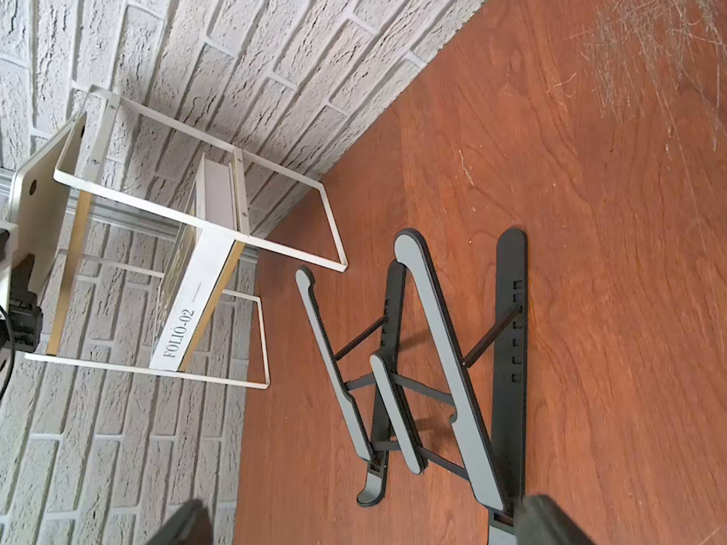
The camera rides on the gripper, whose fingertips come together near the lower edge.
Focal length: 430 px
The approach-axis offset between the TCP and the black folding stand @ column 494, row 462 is 17 cm.
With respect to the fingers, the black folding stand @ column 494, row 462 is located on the right.
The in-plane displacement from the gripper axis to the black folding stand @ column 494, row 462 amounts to 9 cm to the right and 17 cm down.
